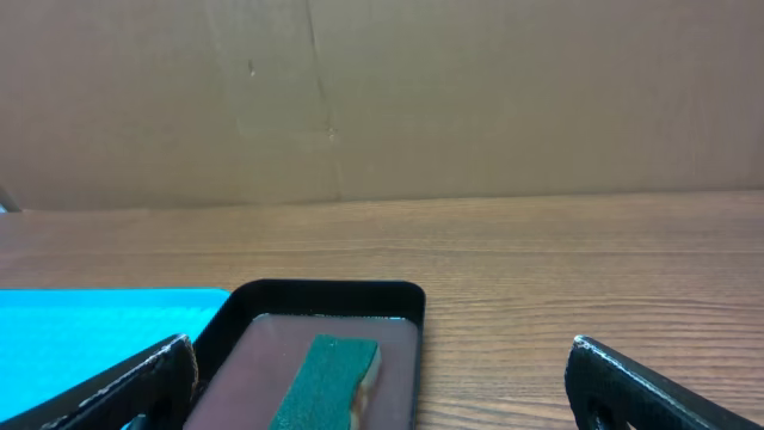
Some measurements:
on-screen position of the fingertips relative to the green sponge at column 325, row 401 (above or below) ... above
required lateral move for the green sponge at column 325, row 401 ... left
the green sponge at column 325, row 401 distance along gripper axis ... 4.5 in
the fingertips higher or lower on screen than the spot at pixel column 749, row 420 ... higher
